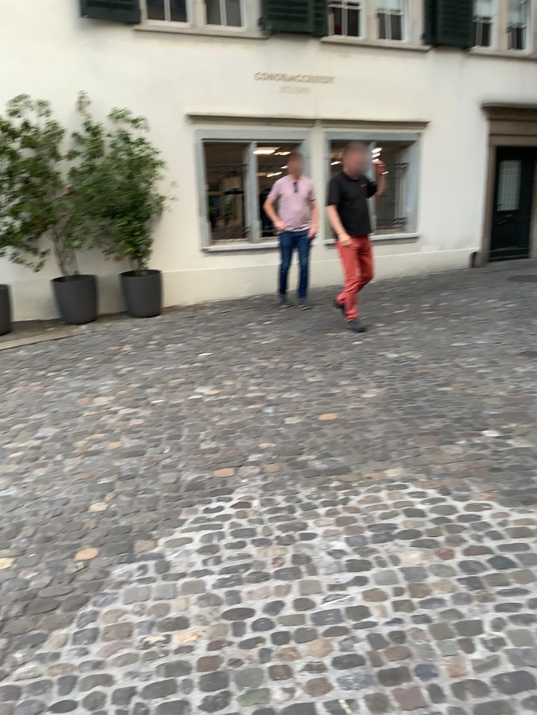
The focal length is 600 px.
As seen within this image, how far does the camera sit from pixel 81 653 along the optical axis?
2047 millimetres

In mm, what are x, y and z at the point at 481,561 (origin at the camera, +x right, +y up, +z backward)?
(843, -822, -2379)

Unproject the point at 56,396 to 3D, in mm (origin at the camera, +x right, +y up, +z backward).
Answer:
(-1685, -326, -4707)

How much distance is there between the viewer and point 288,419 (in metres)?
4.00

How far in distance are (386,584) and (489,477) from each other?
1.06 meters

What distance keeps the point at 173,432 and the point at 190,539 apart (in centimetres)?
128

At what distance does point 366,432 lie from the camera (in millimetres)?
3703

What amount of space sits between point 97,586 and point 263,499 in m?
0.90

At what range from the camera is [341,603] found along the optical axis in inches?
86.3

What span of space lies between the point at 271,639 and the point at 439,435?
1.91 m

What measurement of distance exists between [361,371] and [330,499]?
2039 millimetres

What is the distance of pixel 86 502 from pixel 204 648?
1.27 metres

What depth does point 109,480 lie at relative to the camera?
3.27 metres

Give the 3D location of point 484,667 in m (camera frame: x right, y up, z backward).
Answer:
(0.67, -0.98, -1.87)

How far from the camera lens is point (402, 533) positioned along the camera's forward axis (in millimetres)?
2602

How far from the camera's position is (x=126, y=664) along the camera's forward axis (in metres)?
1.98

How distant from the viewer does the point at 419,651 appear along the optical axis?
196 cm

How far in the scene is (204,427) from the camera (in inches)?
155
